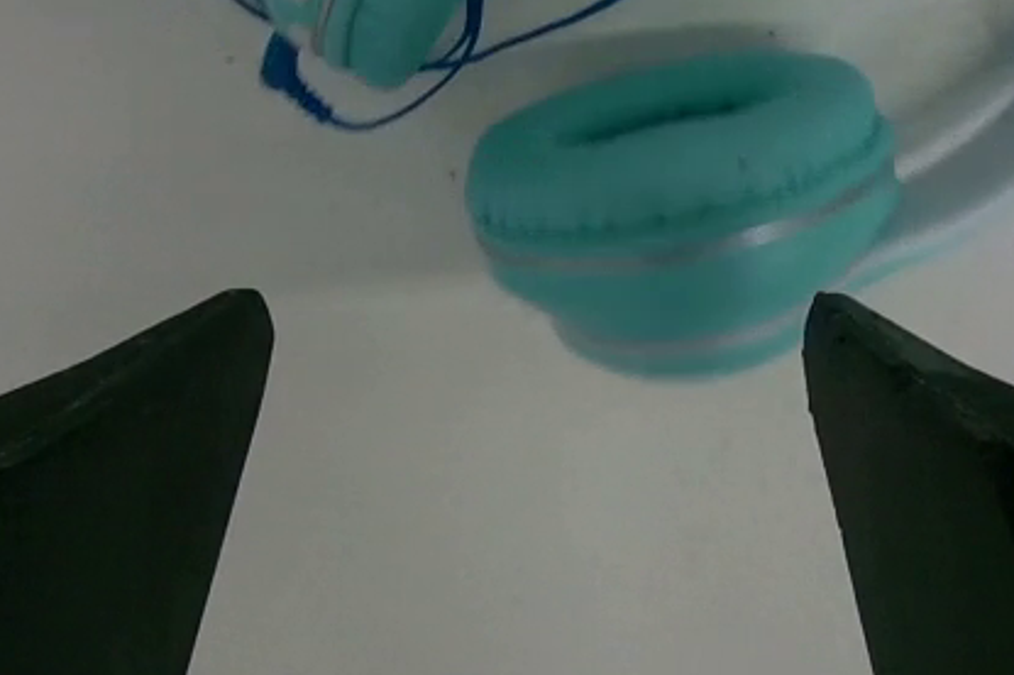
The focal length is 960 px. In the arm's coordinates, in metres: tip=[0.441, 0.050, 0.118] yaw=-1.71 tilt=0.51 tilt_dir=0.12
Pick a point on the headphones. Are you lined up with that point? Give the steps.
Headphones: pixel (673, 206)
Where the gripper would land: (567, 215)
Error right in the picture ≈ 0.021 m
Error up in the picture ≈ 0.003 m
Picture right, in the arm's axes = (cos(yaw), sin(yaw)) = (cos(-1.71), sin(-1.71)) = (-0.139, -0.990)
Picture up, in the arm's axes = (-sin(yaw), cos(yaw)) = (0.990, -0.139)
Move = error right × picture right + error up × picture up = 0.021 × (-0.139, -0.990) + 0.003 × (0.990, -0.139) = (0.000, -0.021) m
Target = tip + move = (0.441, 0.050) + (0.000, -0.021) = (0.441, 0.029) m
Distance to move = √(0.000² + (-0.021)²) = 0.021 m
Lined up (within 0.02 m)? 0.021 ≥ 0.02, so no
